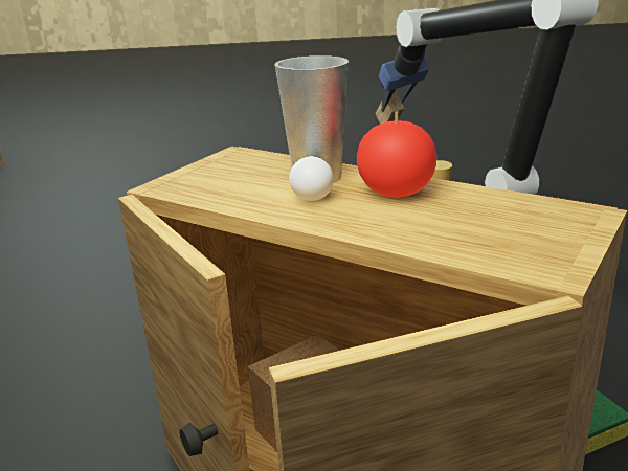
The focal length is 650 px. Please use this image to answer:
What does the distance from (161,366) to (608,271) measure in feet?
1.419

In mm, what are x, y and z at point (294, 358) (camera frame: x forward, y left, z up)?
(729, 22, -138)

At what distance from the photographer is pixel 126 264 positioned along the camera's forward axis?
1206mm

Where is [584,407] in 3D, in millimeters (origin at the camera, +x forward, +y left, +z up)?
(558, -236, -150)

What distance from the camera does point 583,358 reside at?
48.3 centimetres

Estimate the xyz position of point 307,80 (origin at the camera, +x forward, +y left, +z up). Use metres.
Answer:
(0.573, 0.006, 0.137)

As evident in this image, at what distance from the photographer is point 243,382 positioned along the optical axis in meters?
0.839

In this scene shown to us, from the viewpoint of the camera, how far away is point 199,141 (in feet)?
6.237

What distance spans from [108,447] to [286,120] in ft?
1.472

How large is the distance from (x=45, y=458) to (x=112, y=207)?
30.97 inches

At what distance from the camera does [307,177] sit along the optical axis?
56.7cm

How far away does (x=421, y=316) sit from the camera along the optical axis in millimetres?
697

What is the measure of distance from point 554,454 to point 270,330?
445 mm

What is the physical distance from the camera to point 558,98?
216.0cm

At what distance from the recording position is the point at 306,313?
0.793m

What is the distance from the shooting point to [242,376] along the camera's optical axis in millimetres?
834

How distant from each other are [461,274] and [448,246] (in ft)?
0.121
